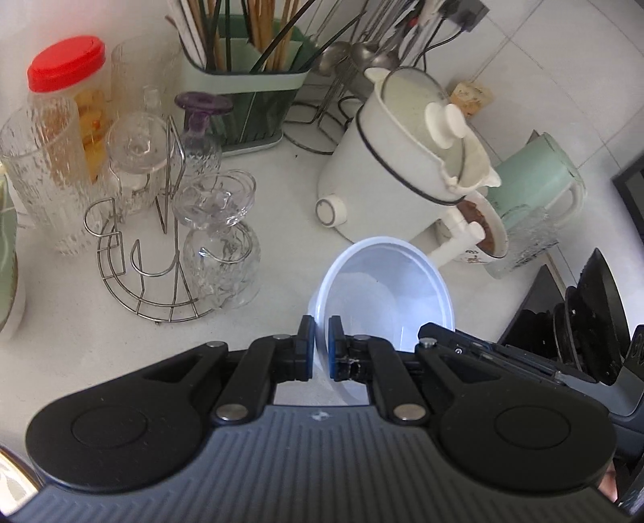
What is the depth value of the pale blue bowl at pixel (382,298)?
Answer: Approximately 0.228 metres.
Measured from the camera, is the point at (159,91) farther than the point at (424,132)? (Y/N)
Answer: N
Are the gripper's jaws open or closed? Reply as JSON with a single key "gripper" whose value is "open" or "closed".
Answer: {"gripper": "open"}
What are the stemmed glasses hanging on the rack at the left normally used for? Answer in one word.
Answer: Drinking
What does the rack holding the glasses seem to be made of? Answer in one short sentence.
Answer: The rack seems to be made of metal wire.
